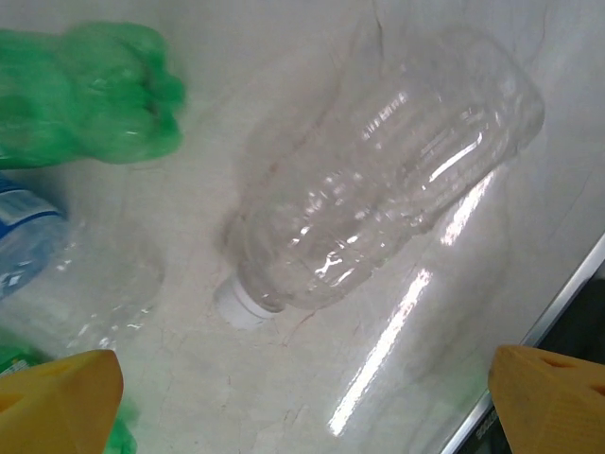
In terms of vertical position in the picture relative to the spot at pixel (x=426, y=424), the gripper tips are further up.
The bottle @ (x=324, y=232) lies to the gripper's right.
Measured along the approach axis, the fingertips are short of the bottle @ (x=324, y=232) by 3.5 inches.
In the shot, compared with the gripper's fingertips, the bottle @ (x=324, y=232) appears higher.
